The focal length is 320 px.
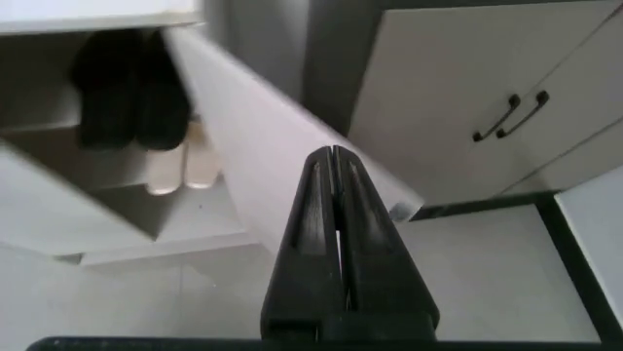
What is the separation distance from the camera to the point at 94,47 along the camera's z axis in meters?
0.50

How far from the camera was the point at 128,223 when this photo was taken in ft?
2.45

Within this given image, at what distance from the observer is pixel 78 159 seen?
68.7 centimetres

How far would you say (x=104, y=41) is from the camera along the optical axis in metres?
0.51

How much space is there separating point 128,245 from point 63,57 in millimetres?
526

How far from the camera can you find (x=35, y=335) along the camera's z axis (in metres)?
0.84

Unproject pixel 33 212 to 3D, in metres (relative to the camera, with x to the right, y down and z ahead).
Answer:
(-0.526, 0.069, 0.600)

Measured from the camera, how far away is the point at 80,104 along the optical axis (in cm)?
47.7

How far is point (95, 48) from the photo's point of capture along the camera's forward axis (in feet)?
1.64

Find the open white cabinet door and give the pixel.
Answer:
[263,127]

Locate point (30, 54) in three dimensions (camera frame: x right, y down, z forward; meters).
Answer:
(-0.445, -0.195, 0.503)

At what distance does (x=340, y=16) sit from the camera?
17.27 inches
